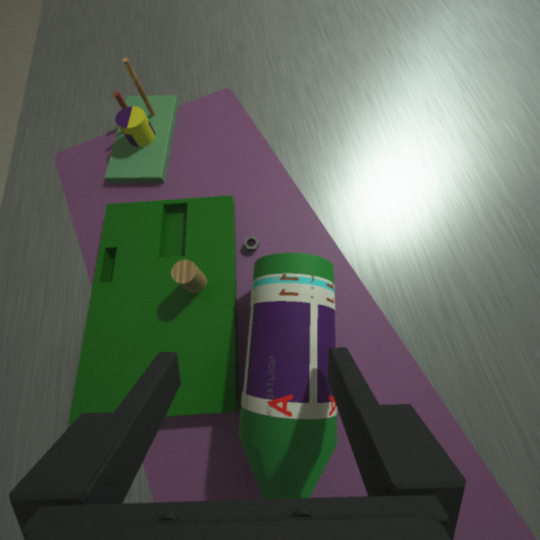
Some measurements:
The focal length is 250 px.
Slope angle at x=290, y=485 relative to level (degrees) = 30 degrees
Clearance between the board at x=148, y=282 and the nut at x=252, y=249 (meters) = 0.008 m
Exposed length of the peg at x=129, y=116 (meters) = 0.024 m
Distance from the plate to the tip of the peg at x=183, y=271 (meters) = 0.030 m
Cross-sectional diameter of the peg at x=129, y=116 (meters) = 0.030 m
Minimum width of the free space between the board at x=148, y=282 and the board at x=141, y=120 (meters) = 0.032 m
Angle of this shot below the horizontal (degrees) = 71 degrees
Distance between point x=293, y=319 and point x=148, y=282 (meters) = 0.135 m
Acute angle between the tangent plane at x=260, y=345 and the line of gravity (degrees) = 50 degrees
